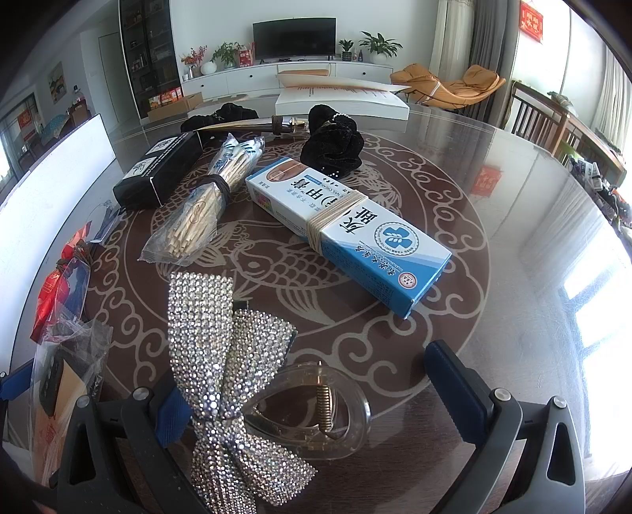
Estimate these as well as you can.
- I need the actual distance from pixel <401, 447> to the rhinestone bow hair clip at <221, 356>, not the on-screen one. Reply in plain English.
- The estimated distance from the rhinestone bow hair clip at <221, 356> to pixel <401, 447> is 9.1 centimeters.
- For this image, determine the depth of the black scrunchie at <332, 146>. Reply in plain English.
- From the viewpoint of this photo, the black scrunchie at <332, 146> is 18.2 centimeters away.
